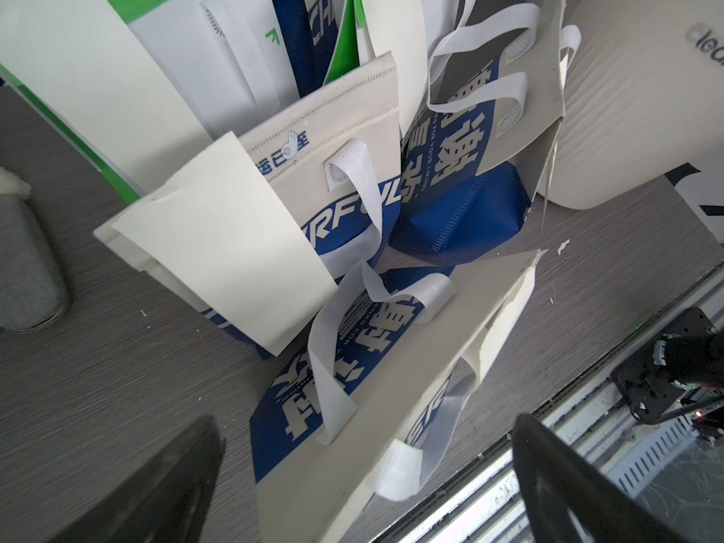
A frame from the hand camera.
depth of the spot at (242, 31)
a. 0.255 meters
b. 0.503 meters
a.

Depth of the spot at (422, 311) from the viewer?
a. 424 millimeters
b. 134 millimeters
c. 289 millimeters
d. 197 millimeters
d.

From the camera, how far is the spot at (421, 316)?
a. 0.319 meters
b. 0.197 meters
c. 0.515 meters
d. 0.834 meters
b.

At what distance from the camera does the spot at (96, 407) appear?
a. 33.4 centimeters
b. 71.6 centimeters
a.

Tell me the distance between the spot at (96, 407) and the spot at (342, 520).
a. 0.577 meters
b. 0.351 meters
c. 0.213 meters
b.

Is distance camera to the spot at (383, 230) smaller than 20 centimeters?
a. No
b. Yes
a.

